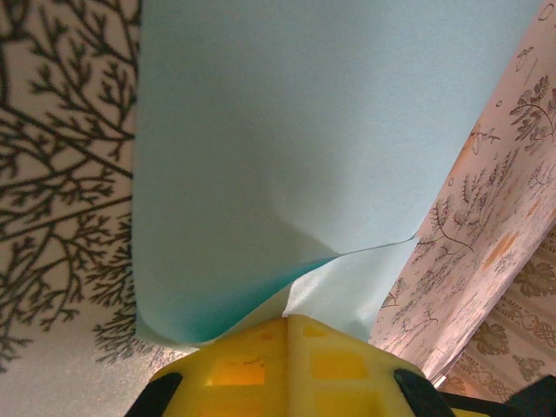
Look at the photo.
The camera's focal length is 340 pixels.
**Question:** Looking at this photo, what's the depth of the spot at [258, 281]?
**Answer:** 7.6 centimetres

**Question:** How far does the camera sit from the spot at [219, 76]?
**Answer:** 4.6 centimetres

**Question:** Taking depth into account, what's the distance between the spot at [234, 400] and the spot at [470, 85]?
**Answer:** 9.8 centimetres

